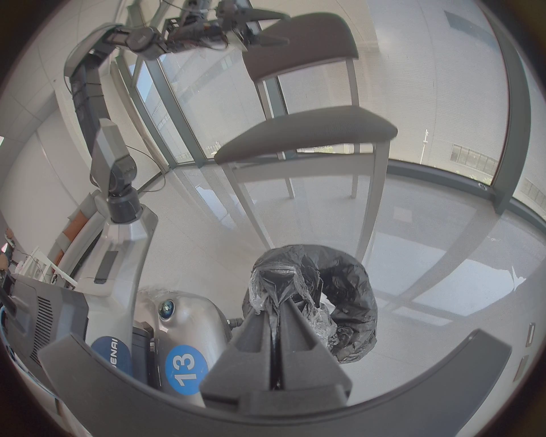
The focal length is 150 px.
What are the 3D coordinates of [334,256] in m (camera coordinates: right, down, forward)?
(0.118, 0.071, 0.263)

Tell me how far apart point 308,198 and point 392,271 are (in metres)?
0.538

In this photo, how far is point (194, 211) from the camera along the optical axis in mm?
1068

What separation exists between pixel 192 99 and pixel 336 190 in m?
1.911

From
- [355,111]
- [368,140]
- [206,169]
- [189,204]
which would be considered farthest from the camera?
[206,169]

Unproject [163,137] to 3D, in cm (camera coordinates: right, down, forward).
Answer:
(-215.8, -160.3, 225.8)

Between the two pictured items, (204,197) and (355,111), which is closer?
(355,111)

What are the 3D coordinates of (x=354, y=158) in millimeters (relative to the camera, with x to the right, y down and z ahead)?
(143, -105, 228)

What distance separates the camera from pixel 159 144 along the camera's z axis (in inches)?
90.17

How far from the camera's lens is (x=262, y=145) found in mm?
254

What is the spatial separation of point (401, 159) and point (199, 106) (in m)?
2.007

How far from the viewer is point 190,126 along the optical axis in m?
1.674

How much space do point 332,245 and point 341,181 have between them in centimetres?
44.6

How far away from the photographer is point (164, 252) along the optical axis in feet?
2.698

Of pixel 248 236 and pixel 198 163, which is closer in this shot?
pixel 248 236

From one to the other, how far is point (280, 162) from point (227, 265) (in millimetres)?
516

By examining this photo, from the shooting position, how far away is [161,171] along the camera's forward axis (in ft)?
8.135

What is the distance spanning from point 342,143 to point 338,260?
20.2cm

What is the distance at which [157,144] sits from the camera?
2308 millimetres

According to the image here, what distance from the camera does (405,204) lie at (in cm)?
55.8

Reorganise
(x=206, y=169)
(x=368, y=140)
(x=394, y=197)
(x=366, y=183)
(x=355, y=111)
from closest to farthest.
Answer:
1. (x=368, y=140)
2. (x=355, y=111)
3. (x=394, y=197)
4. (x=366, y=183)
5. (x=206, y=169)

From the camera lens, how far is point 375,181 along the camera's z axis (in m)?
0.244

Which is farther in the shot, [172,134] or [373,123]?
[172,134]
